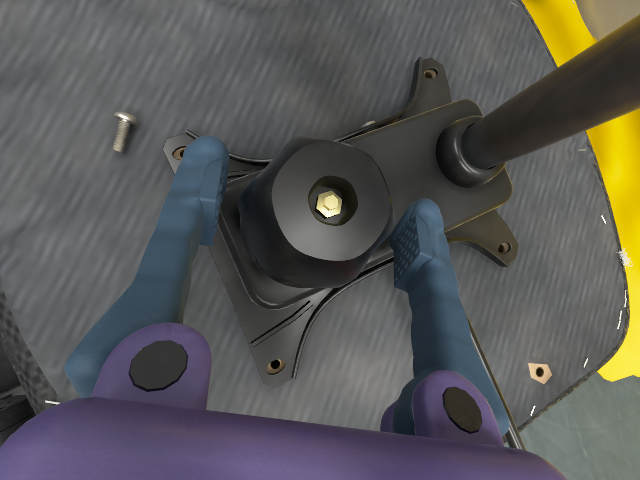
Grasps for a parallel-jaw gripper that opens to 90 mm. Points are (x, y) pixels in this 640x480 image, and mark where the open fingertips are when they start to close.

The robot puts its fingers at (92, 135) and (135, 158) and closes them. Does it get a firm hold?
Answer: No

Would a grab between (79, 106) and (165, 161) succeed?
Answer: Yes

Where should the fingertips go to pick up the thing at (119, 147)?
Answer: [[117, 100], [142, 167]]

